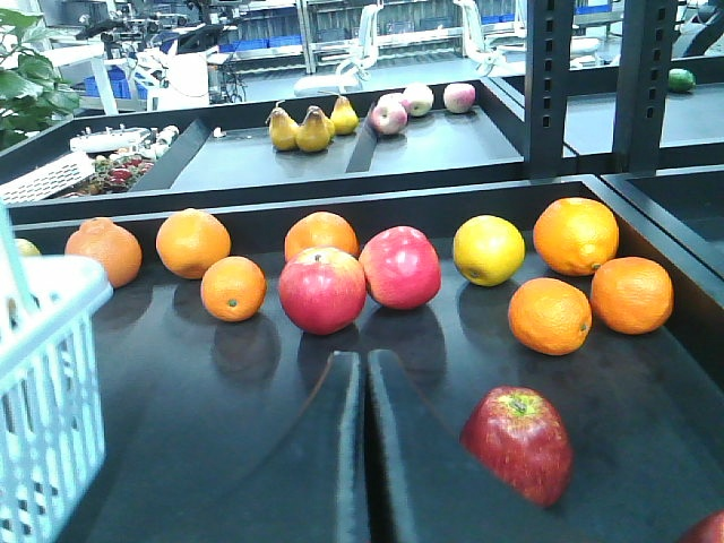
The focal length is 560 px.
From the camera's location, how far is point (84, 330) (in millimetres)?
390

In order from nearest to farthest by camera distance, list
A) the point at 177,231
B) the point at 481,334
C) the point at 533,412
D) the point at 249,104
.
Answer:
1. the point at 533,412
2. the point at 481,334
3. the point at 177,231
4. the point at 249,104

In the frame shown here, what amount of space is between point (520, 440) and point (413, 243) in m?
0.281

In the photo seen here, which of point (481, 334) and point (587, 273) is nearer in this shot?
point (481, 334)

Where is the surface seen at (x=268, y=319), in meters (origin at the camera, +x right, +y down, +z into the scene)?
(-0.108, 0.077, 0.655)

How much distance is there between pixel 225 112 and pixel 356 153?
0.565m

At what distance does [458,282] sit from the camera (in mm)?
688

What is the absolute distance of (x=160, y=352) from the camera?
0.615 m

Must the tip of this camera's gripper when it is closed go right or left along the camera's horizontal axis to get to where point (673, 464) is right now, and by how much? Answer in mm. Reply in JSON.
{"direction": "right", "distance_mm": 229}

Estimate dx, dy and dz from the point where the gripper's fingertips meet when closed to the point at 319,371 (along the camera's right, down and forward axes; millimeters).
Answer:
(-41, 86, 435)

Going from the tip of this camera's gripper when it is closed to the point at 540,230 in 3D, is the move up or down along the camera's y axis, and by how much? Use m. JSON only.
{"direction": "up", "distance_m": 0.058}

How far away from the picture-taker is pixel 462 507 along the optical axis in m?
0.065

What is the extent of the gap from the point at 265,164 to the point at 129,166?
289 millimetres

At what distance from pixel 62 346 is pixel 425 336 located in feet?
1.121

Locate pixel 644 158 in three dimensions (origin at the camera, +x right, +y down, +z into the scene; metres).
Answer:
(0.388, -0.131, 0.778)

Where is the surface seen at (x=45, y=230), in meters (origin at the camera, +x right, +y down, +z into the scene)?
(-0.453, -0.034, 0.815)

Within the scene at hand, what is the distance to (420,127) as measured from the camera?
1.364 metres

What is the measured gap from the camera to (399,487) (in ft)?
0.232

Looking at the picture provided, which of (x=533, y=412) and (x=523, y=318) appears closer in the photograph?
(x=533, y=412)

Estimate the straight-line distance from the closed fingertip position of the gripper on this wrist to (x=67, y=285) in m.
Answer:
0.334

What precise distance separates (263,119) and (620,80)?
0.970 metres

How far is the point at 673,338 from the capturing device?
21.40 inches

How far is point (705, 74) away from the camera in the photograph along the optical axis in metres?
1.490

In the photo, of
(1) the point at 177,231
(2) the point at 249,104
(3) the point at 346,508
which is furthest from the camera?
(2) the point at 249,104

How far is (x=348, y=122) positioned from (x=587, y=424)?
1.034m

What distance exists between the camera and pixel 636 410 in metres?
0.466

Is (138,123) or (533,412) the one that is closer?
(533,412)
